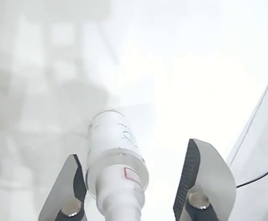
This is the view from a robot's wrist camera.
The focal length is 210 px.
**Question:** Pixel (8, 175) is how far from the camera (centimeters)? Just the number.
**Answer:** 21.0

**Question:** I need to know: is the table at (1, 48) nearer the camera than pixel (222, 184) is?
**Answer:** nope

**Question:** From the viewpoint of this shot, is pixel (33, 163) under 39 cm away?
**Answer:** yep

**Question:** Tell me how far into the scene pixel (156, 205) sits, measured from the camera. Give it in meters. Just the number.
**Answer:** 0.246

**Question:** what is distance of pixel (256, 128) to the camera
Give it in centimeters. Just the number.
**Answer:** 87.7

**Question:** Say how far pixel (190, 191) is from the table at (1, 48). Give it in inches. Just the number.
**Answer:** 7.2

